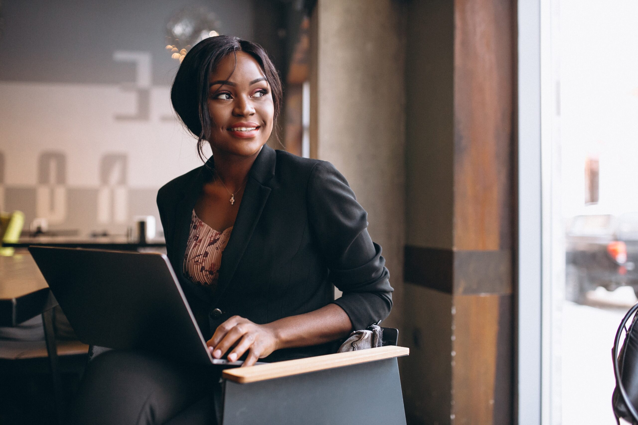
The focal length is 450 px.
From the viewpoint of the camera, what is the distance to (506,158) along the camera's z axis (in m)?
2.02

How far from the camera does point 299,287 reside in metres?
1.10

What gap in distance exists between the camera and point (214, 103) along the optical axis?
1.13 metres

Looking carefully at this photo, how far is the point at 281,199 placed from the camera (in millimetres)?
1116

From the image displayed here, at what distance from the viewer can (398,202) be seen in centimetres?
246

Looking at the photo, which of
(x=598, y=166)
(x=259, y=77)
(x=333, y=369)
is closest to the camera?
(x=333, y=369)

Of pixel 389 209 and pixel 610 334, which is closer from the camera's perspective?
pixel 389 209

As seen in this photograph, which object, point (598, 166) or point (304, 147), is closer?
point (598, 166)

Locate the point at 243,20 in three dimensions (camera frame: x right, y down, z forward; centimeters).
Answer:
(-100, -254, 596)

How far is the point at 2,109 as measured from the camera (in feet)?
18.0

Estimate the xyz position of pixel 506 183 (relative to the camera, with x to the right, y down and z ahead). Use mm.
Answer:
(840, -129, 2023)

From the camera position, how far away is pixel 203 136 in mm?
1173

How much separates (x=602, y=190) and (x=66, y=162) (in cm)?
560

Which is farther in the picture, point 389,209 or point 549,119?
point 389,209

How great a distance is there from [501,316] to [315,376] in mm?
1449

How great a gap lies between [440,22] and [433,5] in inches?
5.1

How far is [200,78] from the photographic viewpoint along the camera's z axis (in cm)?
111

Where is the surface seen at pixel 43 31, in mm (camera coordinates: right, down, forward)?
(-3426, -2253, 5605)

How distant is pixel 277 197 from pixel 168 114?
5.19 meters

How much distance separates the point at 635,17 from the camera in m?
1.79

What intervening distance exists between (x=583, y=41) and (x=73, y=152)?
5.50 m

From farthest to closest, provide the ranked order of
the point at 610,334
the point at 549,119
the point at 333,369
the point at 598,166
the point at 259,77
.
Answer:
the point at 610,334, the point at 598,166, the point at 549,119, the point at 259,77, the point at 333,369

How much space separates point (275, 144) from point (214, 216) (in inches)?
88.4
